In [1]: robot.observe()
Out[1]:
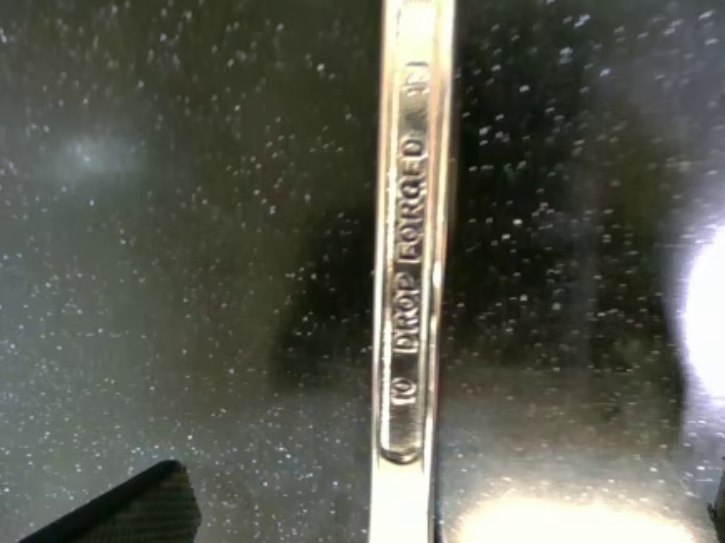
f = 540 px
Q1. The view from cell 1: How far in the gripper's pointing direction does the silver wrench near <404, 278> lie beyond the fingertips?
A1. About 0.026 m.

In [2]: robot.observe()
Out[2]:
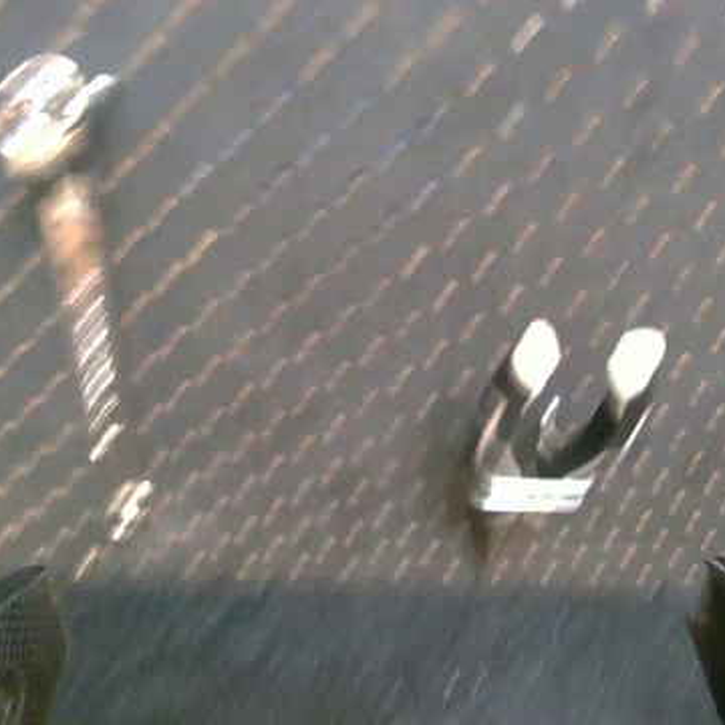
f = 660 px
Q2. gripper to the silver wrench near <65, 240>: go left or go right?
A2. Confirmed: left.

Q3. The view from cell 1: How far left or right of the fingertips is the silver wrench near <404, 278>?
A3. About 0.009 m left, I think.

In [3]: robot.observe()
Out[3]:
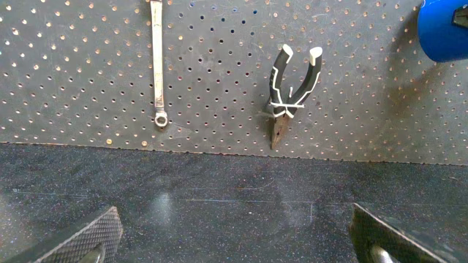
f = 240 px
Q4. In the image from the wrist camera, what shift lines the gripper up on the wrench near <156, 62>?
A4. About 0.113 m left and 0.016 m up.

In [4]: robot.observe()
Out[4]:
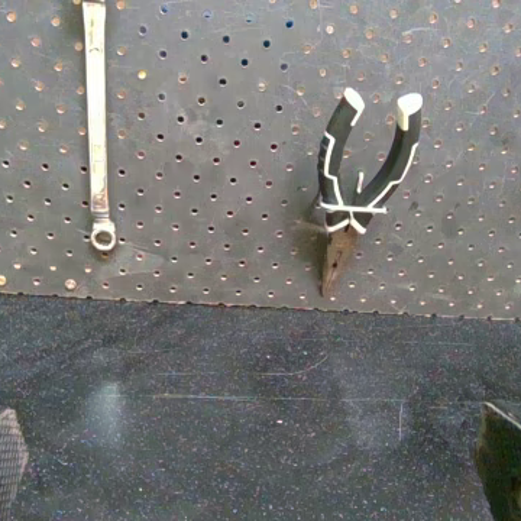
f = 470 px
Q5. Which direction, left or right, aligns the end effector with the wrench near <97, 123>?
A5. Hmm, left.

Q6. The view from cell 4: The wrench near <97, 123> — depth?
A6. Roughly 0.316 m.

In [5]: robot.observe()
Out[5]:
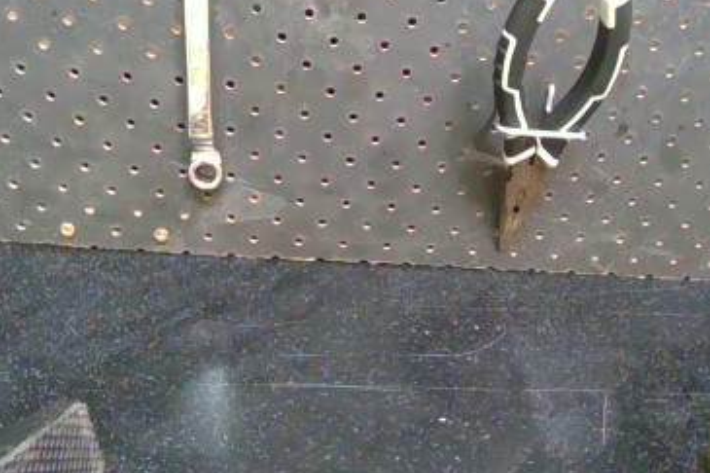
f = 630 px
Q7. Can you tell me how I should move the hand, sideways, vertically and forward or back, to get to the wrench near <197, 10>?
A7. Roughly 0.110 m left, 0.020 m up and 0.248 m forward.

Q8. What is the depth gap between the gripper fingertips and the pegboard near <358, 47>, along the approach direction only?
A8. The pegboard near <358, 47> is 0.259 m ahead.

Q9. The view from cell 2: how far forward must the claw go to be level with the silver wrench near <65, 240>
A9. Estimated 0.151 m.

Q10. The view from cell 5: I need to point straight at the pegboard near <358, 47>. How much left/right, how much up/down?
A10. Shift 0.031 m left and 0.000 m up.

